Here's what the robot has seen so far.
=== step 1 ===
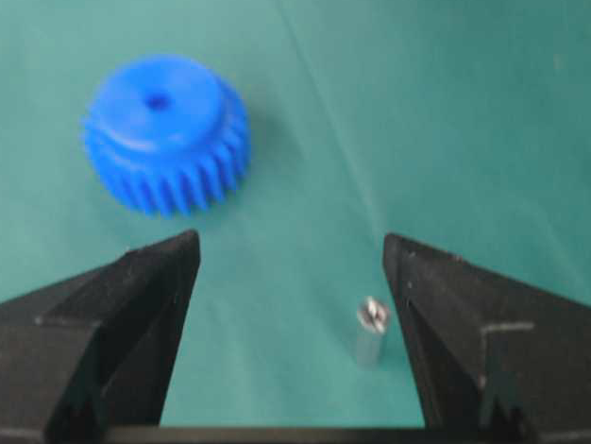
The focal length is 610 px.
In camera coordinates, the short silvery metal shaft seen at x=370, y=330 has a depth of 23 centimetres.
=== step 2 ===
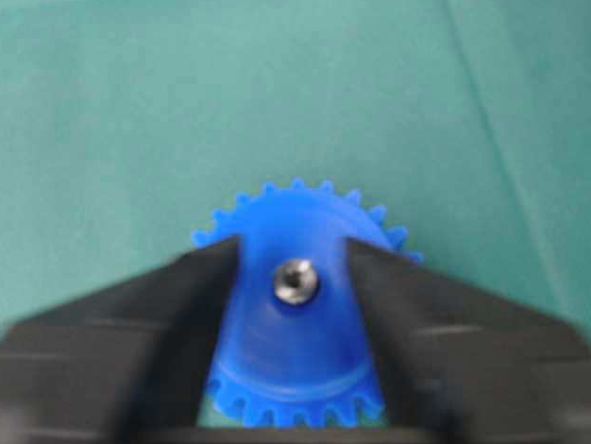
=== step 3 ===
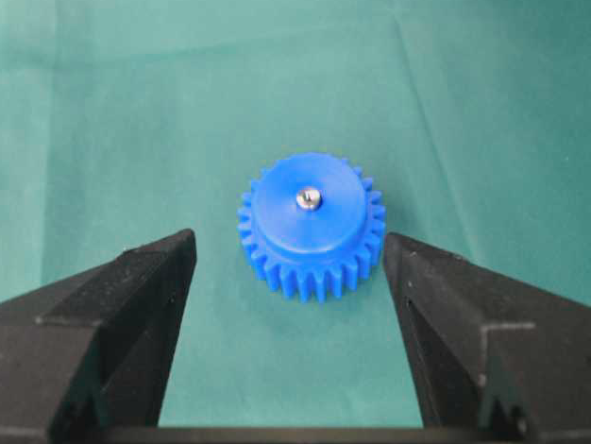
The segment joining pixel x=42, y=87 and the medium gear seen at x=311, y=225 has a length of 23 centimetres.
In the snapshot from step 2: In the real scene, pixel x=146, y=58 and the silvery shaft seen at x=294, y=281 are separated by 14 centimetres, point to point.
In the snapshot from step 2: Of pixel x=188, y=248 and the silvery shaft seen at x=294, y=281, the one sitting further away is the silvery shaft seen at x=294, y=281.
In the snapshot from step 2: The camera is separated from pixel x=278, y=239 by 18 centimetres.
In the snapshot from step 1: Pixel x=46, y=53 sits 37 centimetres from the camera.
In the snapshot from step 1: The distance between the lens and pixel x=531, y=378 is 8 centimetres.
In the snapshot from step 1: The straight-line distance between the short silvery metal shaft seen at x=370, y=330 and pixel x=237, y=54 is 21 centimetres.
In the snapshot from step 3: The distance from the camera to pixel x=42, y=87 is 42 centimetres.
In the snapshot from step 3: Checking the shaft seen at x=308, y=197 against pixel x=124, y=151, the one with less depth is the shaft seen at x=308, y=197.
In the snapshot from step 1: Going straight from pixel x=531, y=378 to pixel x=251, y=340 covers 20 centimetres.
